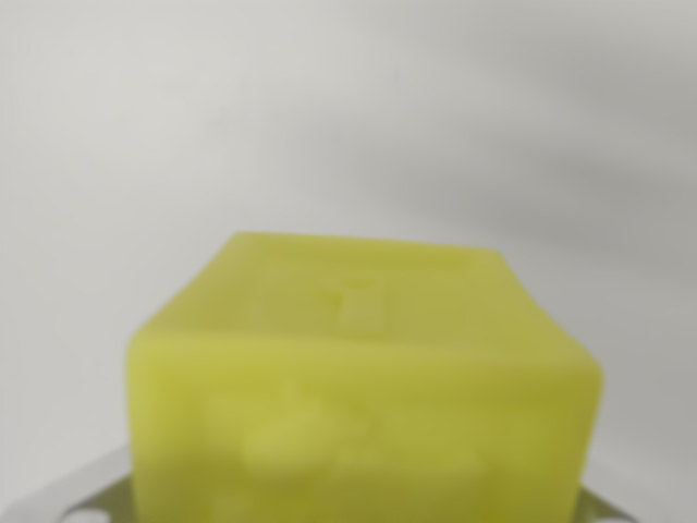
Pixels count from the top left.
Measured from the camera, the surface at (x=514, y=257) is 14.1 in away.
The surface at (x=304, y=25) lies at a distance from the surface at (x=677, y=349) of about 12.6 in.
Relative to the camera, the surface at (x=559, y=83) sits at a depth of 12.8 in.
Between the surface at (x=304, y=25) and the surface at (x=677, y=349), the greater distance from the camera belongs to the surface at (x=677, y=349).
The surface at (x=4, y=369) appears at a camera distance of 15.1 in.
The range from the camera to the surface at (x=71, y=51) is 12.7 in.
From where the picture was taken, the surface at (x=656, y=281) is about 14.2 in away.
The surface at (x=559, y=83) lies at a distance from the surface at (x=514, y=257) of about 4.3 in.
